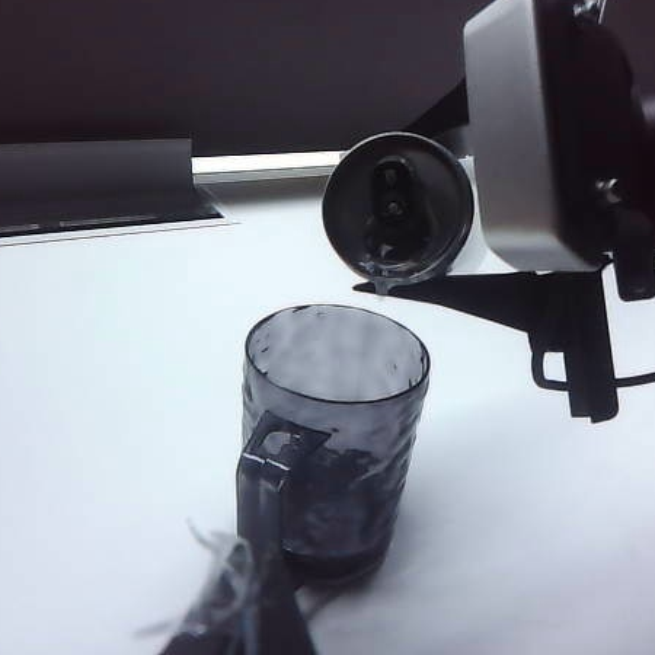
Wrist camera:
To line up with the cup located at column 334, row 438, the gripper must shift right.
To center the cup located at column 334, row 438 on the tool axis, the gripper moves 0.014 m to the right and 0.081 m down.
